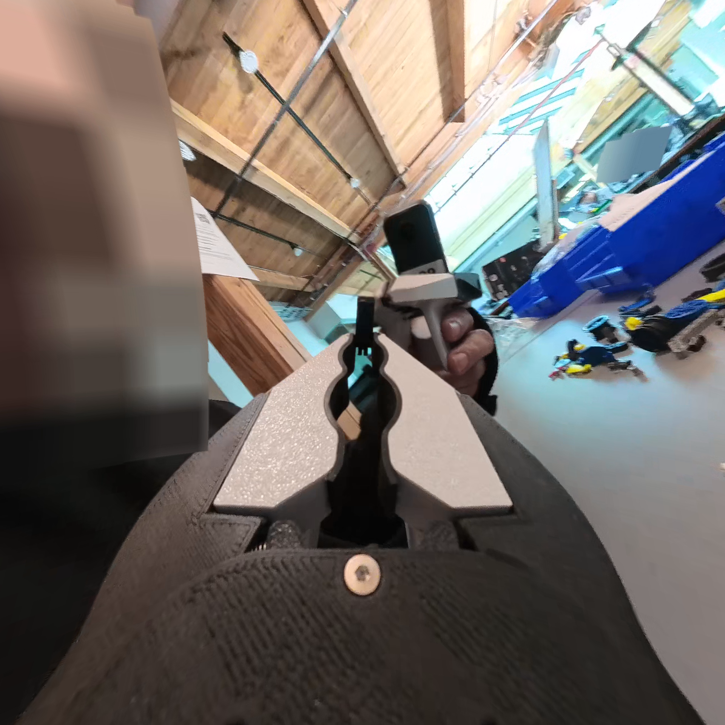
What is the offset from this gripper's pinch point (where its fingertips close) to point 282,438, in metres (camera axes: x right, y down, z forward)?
(-0.021, 0.034, -0.074)

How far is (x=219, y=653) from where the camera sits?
4.1 cm

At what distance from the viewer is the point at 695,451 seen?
179 mm

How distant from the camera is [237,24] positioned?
84.20 inches

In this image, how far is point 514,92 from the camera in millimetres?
4419

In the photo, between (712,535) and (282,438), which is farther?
(712,535)

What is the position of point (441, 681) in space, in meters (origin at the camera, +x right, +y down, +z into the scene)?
(0.010, 0.041, 0.039)

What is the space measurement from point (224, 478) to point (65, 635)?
0.198 meters

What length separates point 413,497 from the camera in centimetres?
6.8

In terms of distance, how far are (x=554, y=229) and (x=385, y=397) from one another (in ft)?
4.515

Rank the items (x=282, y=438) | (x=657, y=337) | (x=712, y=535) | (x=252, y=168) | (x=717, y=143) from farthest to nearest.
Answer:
(x=252, y=168) → (x=717, y=143) → (x=657, y=337) → (x=712, y=535) → (x=282, y=438)

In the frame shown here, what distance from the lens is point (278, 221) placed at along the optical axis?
4.047 meters

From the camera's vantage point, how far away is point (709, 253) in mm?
412

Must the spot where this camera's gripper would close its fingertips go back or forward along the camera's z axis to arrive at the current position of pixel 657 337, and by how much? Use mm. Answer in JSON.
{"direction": "forward", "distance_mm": 133}

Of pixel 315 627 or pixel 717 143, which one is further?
pixel 717 143

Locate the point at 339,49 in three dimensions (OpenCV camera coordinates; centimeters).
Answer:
(-18.6, -255.2, 248.1)

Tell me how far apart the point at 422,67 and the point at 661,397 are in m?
4.860

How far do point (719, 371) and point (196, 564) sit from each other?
1.087 ft

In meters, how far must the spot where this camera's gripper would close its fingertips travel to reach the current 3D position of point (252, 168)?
3.380

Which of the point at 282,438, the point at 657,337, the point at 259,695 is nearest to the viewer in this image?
the point at 259,695

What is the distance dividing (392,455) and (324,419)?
0.071 ft

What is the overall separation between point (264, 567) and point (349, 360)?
0.082 m

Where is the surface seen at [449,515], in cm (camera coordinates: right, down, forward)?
(1.8, 3.2, 6.3)

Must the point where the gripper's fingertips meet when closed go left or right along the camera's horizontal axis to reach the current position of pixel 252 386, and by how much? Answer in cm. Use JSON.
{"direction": "left", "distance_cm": 34.7}

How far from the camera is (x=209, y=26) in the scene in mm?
2050

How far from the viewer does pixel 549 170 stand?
3.749 ft

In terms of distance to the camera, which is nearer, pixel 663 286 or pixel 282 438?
pixel 282 438
